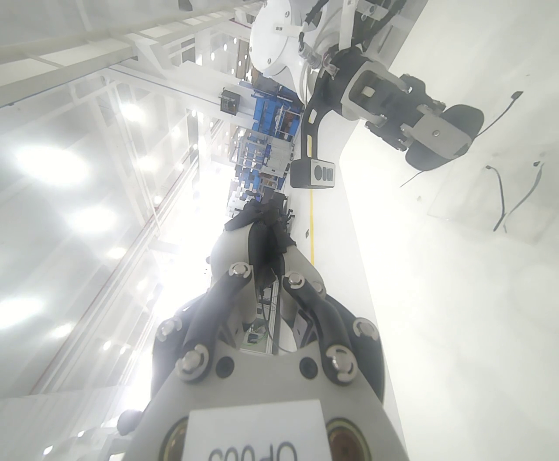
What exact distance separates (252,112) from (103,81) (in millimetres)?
3069

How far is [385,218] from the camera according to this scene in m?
0.451

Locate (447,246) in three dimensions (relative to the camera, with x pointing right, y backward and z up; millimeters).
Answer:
(274, -299, -26)

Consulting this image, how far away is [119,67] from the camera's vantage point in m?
4.081

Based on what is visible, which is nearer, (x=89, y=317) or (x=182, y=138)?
(x=89, y=317)

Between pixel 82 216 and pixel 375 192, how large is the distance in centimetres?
514.2

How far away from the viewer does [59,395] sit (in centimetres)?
383.1

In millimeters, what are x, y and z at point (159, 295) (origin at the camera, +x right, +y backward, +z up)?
(-3429, -6101, -2084)

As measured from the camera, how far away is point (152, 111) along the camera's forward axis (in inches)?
195.25

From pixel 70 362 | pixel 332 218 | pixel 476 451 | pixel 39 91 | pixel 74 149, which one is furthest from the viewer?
pixel 70 362

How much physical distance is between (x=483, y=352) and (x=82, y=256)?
5525 millimetres

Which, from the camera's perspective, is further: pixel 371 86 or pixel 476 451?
pixel 476 451

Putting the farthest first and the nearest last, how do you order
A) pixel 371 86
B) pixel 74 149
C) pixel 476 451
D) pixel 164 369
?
pixel 74 149
pixel 476 451
pixel 371 86
pixel 164 369

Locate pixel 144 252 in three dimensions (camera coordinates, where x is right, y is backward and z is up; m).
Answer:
(-3.563, -5.562, -0.666)

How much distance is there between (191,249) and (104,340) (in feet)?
9.716

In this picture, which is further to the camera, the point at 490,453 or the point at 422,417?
the point at 422,417

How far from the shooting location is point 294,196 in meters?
4.422

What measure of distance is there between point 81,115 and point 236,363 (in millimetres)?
5282

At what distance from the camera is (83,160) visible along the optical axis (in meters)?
3.674

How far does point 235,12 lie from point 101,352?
10251mm

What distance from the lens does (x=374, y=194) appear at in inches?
20.34

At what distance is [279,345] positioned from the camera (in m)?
2.862

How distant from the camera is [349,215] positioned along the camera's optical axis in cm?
191.9
